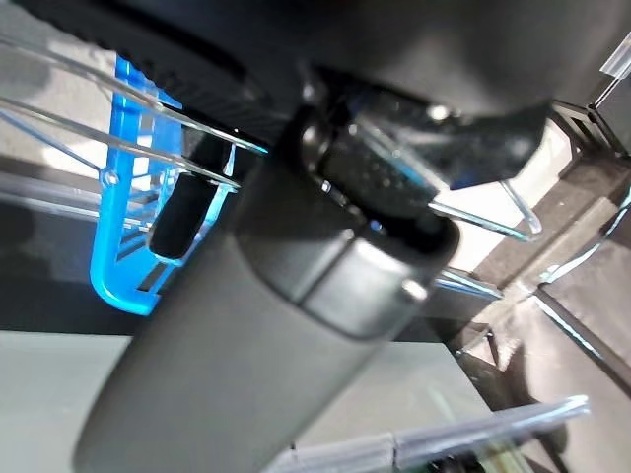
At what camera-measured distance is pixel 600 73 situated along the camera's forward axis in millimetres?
612

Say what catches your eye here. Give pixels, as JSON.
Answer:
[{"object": "wire handle", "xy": [493, 223]}]
